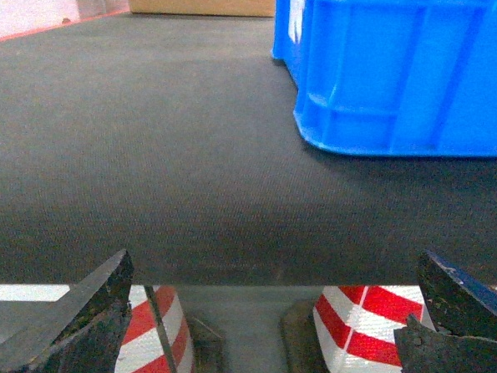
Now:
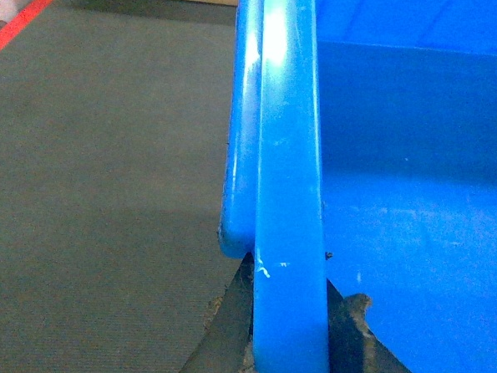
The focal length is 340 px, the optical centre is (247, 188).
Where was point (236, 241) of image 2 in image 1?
moved
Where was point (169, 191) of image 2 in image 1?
[229, 66]
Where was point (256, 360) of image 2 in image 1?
moved
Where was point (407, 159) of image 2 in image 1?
out of view
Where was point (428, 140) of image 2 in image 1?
out of view
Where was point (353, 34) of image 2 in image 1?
out of view
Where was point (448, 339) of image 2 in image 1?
out of view
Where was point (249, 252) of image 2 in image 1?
on the gripper
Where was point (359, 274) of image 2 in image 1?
out of view
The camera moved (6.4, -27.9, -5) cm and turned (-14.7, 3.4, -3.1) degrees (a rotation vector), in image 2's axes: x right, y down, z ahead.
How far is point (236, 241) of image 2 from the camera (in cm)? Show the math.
Same point in image 1: it moved, so can't triangulate
Estimated depth ≈ 7.9 cm
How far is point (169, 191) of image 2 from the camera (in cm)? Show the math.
Same point in image 1: (229, 66)
Lens distortion: small
Without the rotation = (229, 66) rotated by (14.7, -3.4, 3.1) degrees = (215, -48)
Parallax in y = -48 − 191 = -239 px
Pixels from centre = -48 − 188 = -236 px
Depth = (focal length × move down − pixels from centre × move ahead) / parallax = (340 × (-27.9) − (-236) × (-5)) / (-239) = (-9486 − 1180) / (-239) = -10666 / (-239) = 44.6 cm
